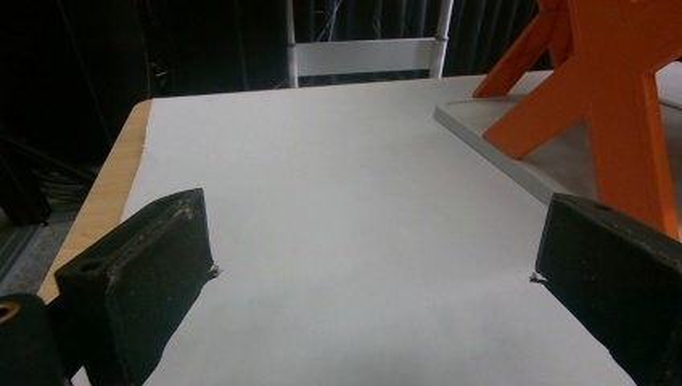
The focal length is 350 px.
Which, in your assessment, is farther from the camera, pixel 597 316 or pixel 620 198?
pixel 620 198

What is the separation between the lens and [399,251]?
0.603 ft

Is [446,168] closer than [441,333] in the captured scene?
No

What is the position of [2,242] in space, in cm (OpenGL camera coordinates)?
(-109.2, -15.7, -111.9)

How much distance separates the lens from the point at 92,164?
1.468 meters

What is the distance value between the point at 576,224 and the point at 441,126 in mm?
242

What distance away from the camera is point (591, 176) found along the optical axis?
0.747 feet

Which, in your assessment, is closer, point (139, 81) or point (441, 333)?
point (441, 333)

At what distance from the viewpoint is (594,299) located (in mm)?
78

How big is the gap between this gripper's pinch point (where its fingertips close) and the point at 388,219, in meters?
0.094

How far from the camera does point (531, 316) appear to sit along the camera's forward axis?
151 mm

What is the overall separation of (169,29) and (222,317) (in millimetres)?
1875

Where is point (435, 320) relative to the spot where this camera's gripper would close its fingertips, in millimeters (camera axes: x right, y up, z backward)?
(31, -47, -36)

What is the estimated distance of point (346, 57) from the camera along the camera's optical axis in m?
1.664

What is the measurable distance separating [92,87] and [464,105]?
4.818ft

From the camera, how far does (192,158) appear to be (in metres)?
0.263

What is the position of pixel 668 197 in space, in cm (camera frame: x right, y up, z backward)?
(14.7, -0.2, -15.6)

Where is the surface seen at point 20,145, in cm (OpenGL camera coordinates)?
(-104.7, 15.6, -113.0)

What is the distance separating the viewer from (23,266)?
3.408 ft

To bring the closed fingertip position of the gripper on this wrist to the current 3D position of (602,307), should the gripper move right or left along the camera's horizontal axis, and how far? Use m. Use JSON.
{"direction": "right", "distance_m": 0.047}

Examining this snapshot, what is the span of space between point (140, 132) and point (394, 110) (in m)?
0.248

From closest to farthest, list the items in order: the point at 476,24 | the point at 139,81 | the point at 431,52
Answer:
the point at 139,81
the point at 431,52
the point at 476,24

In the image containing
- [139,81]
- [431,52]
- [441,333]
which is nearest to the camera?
[441,333]

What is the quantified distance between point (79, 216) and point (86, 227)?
1.8 centimetres

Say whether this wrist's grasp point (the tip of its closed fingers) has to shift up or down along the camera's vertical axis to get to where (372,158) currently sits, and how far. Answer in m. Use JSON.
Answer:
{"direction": "up", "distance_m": 0.034}

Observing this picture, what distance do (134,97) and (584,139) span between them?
150.3cm

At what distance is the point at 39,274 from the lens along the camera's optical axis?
1.018 meters
